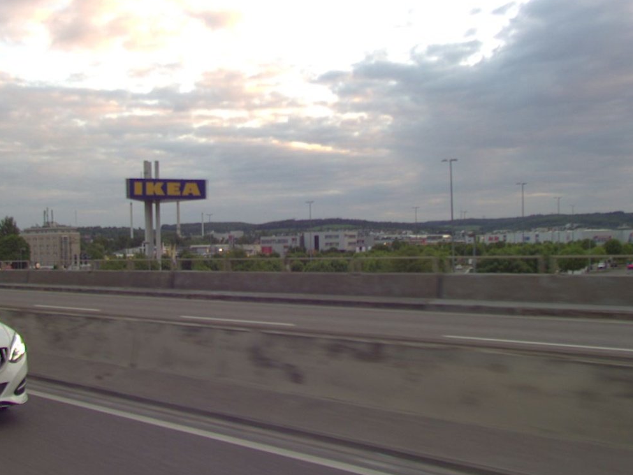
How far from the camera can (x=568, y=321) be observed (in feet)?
40.7

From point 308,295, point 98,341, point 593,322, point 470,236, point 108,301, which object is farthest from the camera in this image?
point 470,236

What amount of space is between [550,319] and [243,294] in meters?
8.84

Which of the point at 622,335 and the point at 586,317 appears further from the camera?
the point at 586,317

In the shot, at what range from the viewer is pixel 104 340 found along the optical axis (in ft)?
25.6

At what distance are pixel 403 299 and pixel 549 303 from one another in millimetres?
3242

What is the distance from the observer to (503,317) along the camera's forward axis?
13.0 metres

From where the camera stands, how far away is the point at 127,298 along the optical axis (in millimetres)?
20722

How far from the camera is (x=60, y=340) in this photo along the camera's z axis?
8.37 metres

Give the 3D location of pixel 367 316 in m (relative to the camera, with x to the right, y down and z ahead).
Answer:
(1.03, 1.61, 13.56)

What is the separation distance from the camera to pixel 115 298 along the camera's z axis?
20520 mm

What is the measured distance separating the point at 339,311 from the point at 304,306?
1806 millimetres

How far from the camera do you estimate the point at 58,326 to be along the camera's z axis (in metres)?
8.50

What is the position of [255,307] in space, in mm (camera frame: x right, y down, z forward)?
(-1621, 1763, 16458)

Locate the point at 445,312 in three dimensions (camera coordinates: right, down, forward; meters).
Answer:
(2.78, 1.61, 14.50)

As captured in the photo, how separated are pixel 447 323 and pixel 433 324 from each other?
30cm

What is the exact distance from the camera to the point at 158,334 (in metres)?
7.28

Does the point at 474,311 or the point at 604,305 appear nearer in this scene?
the point at 604,305

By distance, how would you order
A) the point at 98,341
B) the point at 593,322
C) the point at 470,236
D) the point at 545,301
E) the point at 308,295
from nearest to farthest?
the point at 98,341, the point at 593,322, the point at 545,301, the point at 308,295, the point at 470,236

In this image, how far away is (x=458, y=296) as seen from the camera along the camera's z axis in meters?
15.2

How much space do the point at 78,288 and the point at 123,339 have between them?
682 inches

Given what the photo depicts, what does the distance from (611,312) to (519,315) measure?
5.42 ft

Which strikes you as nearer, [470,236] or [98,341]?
[98,341]
